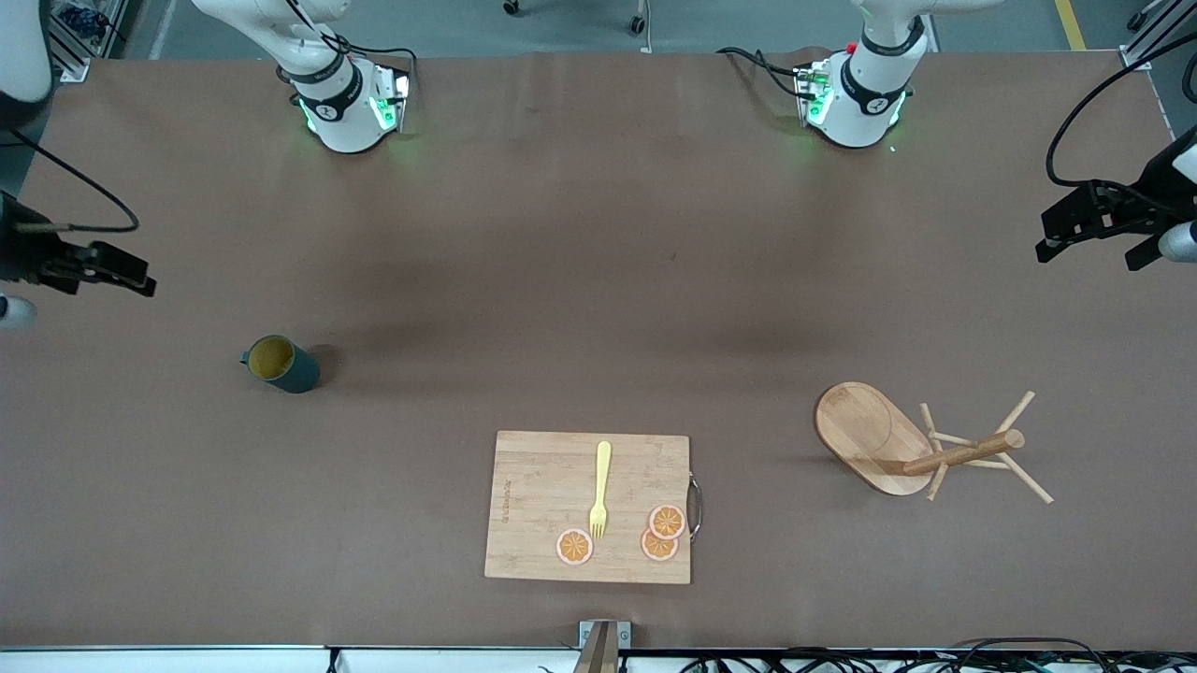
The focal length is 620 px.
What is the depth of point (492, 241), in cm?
121.6
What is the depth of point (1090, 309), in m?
1.141
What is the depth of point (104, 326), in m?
1.156
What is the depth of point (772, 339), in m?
1.126
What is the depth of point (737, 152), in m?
1.280
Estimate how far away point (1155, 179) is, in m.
0.518
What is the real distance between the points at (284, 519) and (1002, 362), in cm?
128.6
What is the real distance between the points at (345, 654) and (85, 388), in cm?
68.7
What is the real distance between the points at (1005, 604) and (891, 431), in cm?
30.6
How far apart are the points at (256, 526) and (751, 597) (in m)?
0.820
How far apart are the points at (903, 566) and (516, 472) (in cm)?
64.6
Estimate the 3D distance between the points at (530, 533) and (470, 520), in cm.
10.7
